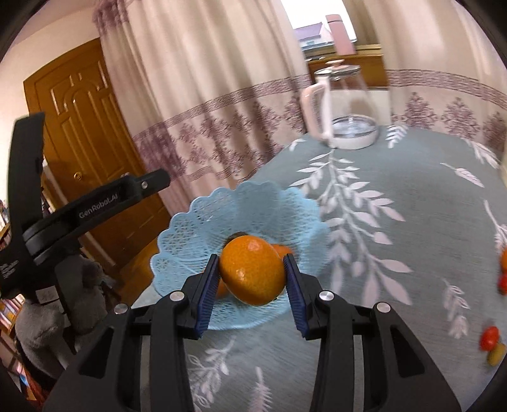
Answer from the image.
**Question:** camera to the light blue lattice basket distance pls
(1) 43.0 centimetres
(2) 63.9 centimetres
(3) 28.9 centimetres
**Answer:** (3)

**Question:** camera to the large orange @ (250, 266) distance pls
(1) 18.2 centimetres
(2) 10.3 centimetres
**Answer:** (2)

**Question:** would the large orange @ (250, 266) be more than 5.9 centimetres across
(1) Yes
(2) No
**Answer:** (2)

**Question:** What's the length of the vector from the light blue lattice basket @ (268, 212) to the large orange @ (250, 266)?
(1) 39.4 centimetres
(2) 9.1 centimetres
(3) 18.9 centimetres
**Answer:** (3)

